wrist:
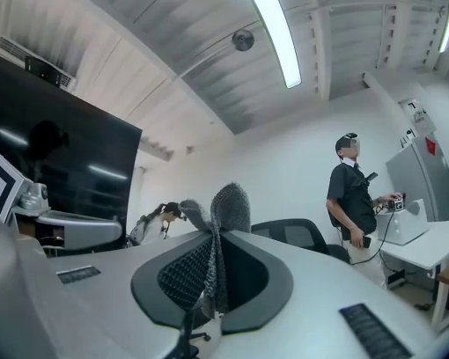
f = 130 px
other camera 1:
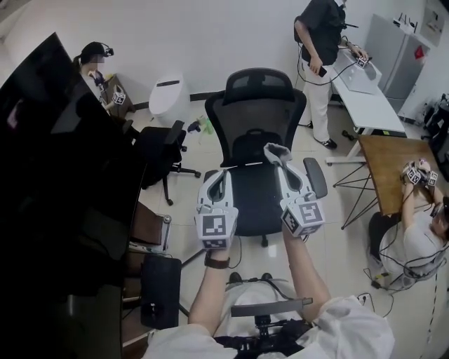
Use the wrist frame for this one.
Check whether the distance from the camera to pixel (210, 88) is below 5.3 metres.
Yes.

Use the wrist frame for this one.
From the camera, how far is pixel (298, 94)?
2.49 metres.

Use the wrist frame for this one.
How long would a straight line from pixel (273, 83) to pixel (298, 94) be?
0.77 metres.

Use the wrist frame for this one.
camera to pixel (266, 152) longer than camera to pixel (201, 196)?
No.

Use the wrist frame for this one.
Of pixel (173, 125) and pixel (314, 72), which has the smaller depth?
Pixel (314, 72).

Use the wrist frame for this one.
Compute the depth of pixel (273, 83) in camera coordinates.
2.22 metres.

